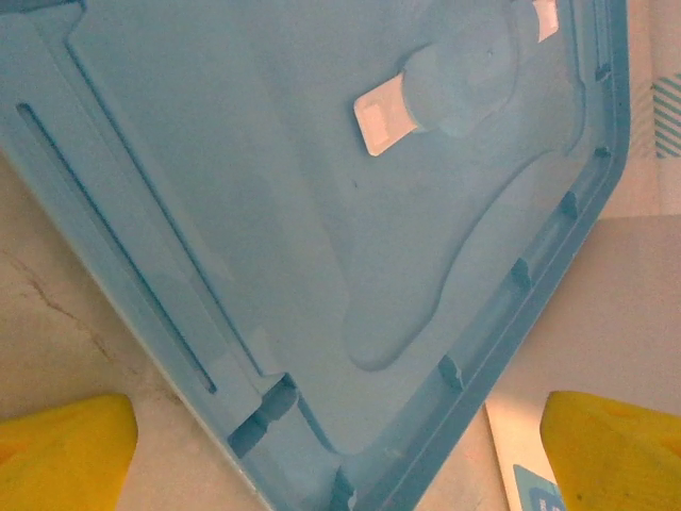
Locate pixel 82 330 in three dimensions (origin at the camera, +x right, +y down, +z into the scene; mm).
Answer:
(-51, 15, 85)

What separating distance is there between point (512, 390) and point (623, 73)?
0.773 feet

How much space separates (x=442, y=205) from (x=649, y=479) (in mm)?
118

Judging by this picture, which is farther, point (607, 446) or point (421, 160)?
point (421, 160)

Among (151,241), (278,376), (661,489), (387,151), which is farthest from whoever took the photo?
(387,151)

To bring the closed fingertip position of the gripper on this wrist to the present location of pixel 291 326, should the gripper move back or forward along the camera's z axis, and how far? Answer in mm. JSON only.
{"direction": "forward", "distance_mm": 28}

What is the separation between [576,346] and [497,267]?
52 mm

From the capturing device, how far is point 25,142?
0.073m

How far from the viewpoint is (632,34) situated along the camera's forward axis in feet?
1.111

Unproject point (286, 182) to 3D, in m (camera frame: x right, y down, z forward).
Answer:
(-0.013, -0.021, 0.115)

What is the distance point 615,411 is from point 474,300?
0.114m

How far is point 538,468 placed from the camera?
19.4 cm

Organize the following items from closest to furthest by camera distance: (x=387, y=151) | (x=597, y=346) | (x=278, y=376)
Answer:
(x=278, y=376)
(x=387, y=151)
(x=597, y=346)

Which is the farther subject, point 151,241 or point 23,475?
point 151,241

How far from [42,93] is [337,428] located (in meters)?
0.119

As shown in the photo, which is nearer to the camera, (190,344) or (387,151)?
(190,344)

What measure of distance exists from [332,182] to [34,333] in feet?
0.273

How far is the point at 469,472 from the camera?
206mm

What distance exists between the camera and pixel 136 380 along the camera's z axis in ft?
0.305

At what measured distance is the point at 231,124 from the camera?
0.337ft

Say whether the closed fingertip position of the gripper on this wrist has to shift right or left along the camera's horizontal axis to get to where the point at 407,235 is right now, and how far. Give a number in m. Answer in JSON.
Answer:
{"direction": "right", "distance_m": 0.026}

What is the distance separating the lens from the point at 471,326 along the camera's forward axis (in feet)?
0.632

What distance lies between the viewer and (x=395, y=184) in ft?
0.482

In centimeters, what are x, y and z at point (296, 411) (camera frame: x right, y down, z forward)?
(-1.1, 4.7, 12.6)

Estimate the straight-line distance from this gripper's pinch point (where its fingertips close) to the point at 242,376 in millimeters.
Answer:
31

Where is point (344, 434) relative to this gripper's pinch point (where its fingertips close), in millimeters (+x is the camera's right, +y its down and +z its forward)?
(2, 24, 47)

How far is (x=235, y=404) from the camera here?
107 millimetres
